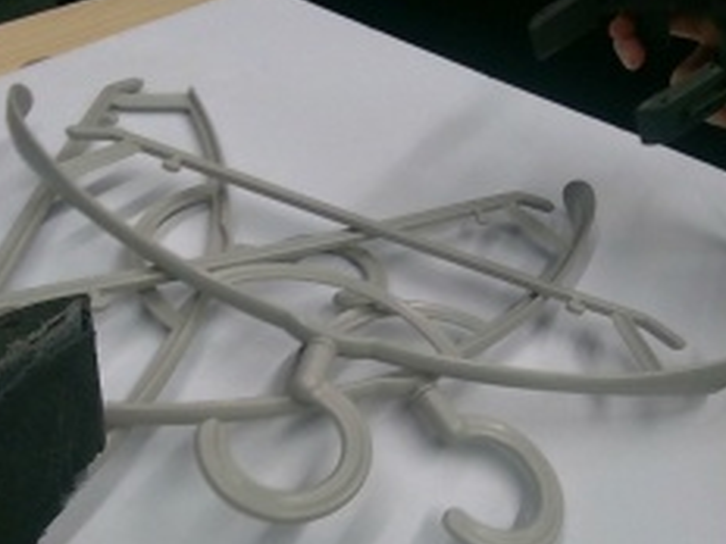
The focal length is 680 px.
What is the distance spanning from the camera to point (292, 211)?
42.4cm

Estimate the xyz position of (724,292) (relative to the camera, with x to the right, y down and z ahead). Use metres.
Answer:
(0.241, 0.014, 0.448)

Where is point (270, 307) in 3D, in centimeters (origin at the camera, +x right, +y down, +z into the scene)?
(-4.5, 1.8, 33.3)

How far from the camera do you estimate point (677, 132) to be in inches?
12.31

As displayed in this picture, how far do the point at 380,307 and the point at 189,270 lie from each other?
101mm

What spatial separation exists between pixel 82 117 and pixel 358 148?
187mm

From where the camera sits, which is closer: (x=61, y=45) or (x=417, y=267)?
(x=417, y=267)

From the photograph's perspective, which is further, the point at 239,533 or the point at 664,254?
the point at 664,254

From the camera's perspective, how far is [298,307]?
0.358 m

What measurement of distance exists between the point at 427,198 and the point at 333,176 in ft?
0.216

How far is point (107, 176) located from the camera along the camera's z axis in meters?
0.411

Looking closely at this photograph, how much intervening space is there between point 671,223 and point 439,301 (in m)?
0.225

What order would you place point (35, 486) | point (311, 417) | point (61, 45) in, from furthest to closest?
point (61, 45) > point (311, 417) > point (35, 486)

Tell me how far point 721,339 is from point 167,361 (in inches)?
12.74

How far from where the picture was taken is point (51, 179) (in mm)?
385

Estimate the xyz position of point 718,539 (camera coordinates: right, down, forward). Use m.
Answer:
(0.160, 0.121, 0.302)

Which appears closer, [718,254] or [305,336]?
[305,336]

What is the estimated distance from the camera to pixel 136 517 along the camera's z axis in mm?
256

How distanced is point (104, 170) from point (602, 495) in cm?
33.2

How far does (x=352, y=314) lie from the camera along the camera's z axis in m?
0.353

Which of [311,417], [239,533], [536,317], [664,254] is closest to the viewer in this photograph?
[239,533]

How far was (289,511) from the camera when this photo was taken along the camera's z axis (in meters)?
0.251

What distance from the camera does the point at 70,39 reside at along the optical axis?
22.34 inches
